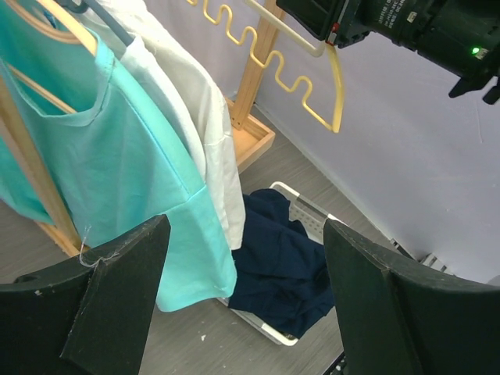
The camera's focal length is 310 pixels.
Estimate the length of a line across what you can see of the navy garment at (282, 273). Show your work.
Physical span ≈ 24.6 cm
Edge pixels: (279, 329), (287, 200)
Apparent span = √((287 - 279)² + (329 - 200)²) = 129 px
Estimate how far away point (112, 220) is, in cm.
44.2
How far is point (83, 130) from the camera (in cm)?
31.1
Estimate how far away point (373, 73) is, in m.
0.71
